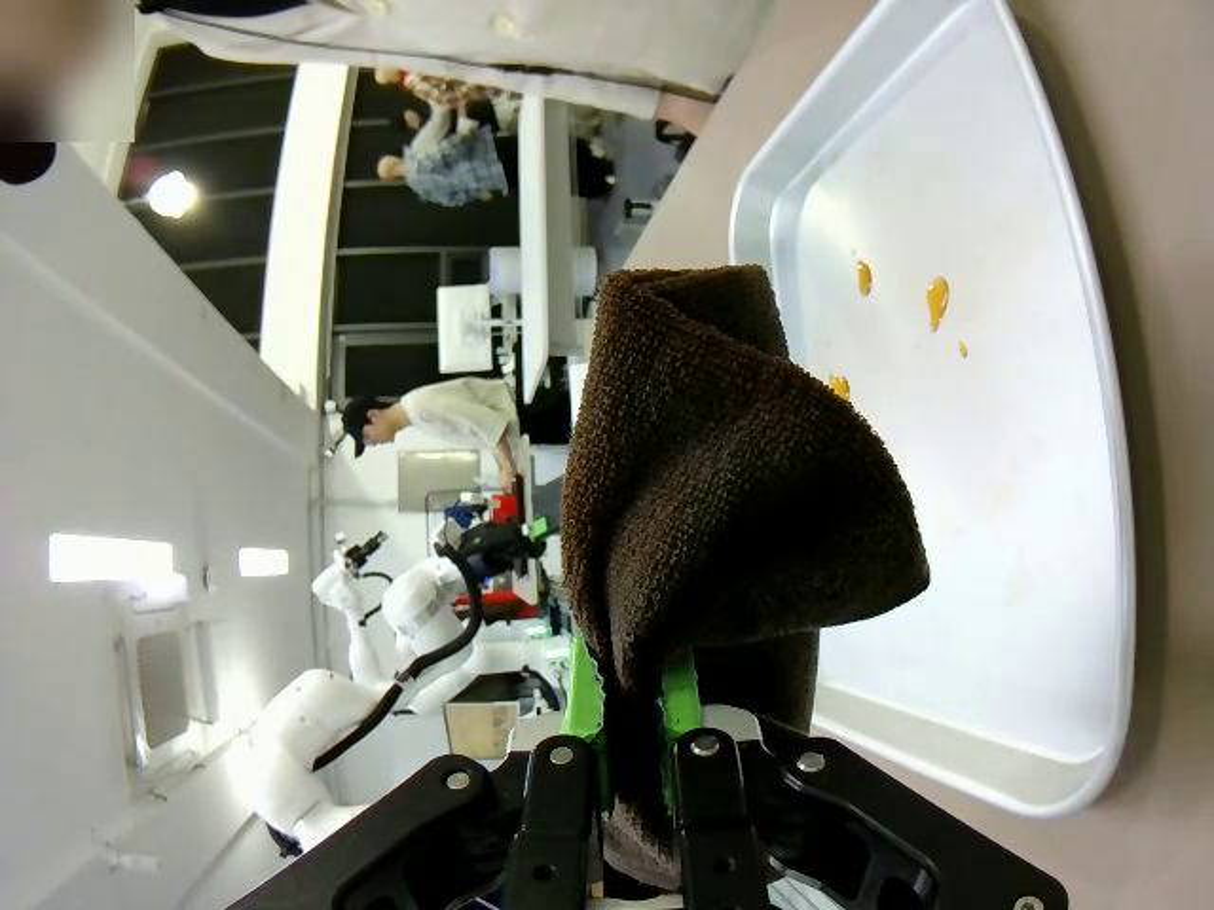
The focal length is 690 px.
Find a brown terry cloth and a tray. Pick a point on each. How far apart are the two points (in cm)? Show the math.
Brown terry cloth: at (740, 520), depth ≈ 11.4 cm
Tray: at (917, 165), depth ≈ 29.7 cm
Difference across the image ≈ 20.5 cm
Depth difference = 29.7 - 11.4 = 18.3 cm
Total distance = √(difference across the image² + depth difference²) = √(20.5² + 18.3²) = 27.5 cm
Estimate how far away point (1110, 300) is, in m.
0.19
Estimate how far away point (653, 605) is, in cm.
11.6
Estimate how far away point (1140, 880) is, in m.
0.16
